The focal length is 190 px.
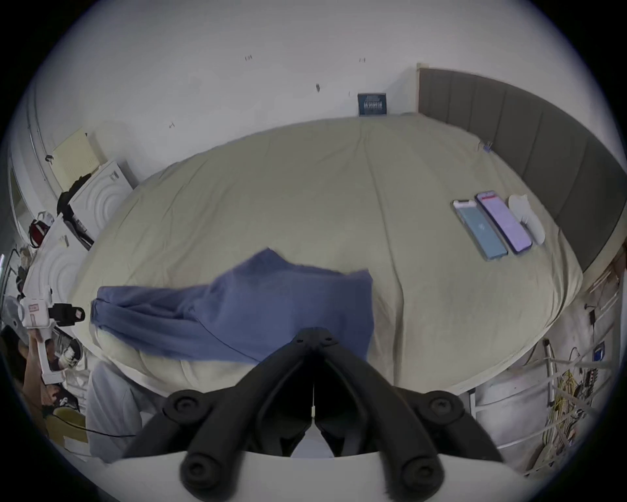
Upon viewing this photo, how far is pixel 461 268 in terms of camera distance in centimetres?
22.2

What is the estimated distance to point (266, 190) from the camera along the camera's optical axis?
41.1 centimetres

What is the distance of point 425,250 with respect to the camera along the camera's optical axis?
253 mm

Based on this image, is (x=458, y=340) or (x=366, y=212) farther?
(x=366, y=212)

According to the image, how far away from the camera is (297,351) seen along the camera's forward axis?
0.080m

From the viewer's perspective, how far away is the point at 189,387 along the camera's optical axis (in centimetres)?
18.0

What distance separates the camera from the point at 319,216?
328 mm

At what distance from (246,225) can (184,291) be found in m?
0.169

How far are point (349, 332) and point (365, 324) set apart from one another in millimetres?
23

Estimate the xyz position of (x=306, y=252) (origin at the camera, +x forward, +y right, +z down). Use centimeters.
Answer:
(28.4, -1.2, 0.2)

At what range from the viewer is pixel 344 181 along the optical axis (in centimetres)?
38.4

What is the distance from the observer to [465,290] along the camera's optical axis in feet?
0.662

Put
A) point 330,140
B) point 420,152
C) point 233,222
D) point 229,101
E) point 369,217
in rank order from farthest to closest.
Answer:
point 229,101, point 330,140, point 420,152, point 233,222, point 369,217

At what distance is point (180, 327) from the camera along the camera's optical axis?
216 millimetres

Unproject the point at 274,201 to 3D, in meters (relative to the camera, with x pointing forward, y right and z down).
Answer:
(0.377, -0.083, -0.106)

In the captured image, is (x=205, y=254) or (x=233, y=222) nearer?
(x=205, y=254)

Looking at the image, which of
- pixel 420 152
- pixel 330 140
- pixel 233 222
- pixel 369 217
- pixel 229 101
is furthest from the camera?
pixel 229 101

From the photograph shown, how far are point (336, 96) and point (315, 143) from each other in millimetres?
593

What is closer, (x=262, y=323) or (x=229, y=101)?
(x=262, y=323)

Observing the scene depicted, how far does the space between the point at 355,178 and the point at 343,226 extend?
152mm

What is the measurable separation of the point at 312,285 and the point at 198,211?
381 millimetres

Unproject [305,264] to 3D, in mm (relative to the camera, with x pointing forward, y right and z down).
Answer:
(272, -12, 19)

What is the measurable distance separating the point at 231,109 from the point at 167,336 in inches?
46.09
